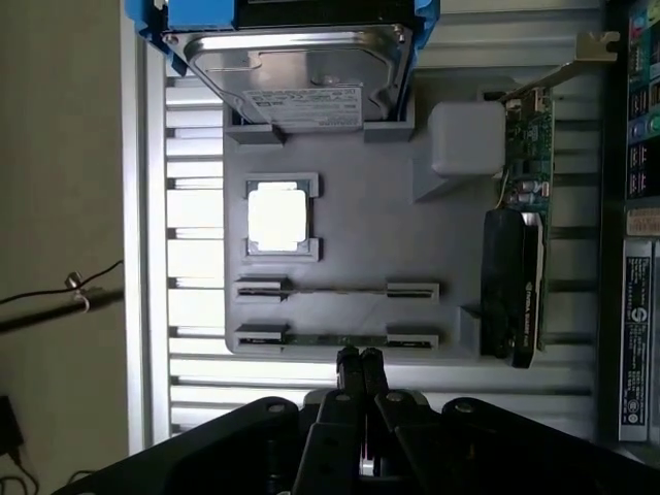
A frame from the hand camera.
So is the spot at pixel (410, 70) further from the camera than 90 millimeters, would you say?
yes
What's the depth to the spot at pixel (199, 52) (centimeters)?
16.6 centimeters
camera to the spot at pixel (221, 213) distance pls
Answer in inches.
12.5 inches
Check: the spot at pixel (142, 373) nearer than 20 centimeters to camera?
no
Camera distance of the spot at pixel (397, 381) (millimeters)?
308 millimeters
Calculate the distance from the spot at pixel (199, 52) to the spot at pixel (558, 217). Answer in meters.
0.264 meters
